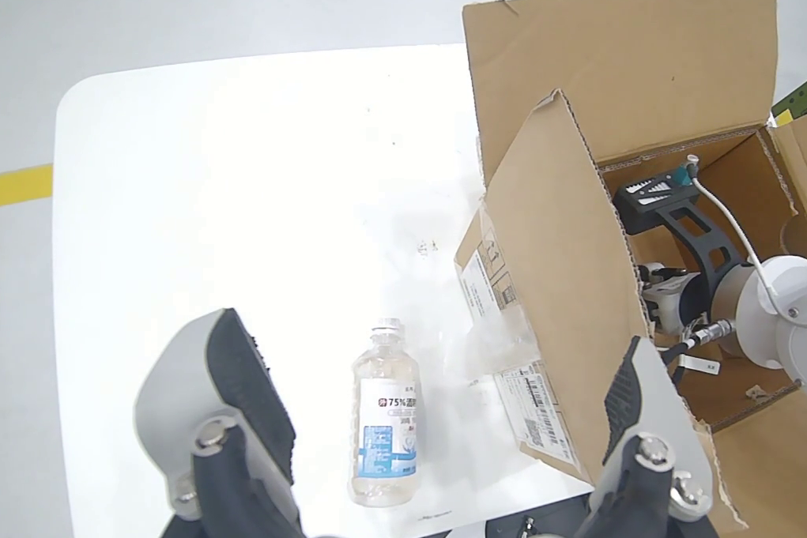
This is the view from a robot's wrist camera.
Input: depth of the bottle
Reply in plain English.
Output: The distance between the lens and the bottle is 37.1 cm.
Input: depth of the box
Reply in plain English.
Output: The distance between the lens and the box is 26.6 cm.
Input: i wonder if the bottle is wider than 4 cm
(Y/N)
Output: Y
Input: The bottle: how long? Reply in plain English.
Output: In real life, the bottle is about 18.8 cm long.
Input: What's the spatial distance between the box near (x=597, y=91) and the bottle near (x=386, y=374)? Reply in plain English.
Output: The box near (x=597, y=91) and the bottle near (x=386, y=374) sit about 29.4 cm from each other.
